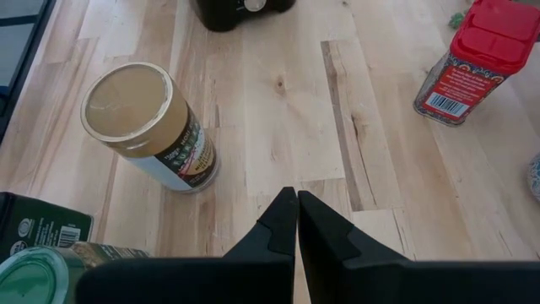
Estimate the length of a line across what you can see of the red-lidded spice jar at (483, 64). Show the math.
Physical size ~ 4.4 cm
Edge pixels: (451, 44), (505, 78)
Size in pixels = sqrt((505 - 451)**2 + (78 - 44)**2) = 64 px
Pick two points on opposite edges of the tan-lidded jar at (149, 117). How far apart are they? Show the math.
Physical size ~ 11.2 cm
Edge pixels: (96, 81), (218, 163)
Size in pixels = sqrt((218 - 96)**2 + (163 - 81)**2) = 147 px
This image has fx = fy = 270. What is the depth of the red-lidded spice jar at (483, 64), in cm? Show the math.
Distance = focal length * physical size / size in pixels = 270 * 4.4 / 64 = 18.6 cm
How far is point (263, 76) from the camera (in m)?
0.300
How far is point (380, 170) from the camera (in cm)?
24.5
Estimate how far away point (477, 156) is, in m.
0.241
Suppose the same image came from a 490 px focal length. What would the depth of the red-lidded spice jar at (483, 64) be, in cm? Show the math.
Distance = focal length * physical size / size in pixels = 490 * 4.4 / 64 = 33.7 cm
